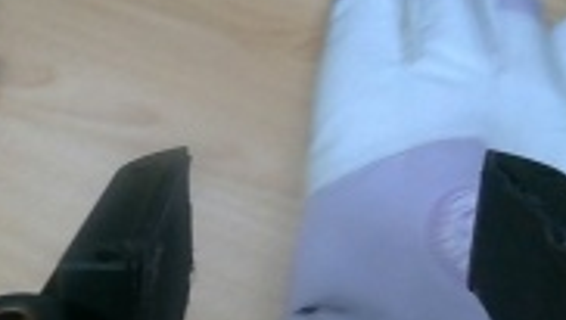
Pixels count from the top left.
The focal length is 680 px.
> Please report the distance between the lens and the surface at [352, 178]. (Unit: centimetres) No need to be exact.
21 cm
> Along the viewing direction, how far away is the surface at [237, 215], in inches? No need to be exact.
9 in
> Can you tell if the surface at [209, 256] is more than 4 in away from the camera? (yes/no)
yes
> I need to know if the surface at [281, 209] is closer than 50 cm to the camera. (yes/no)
yes
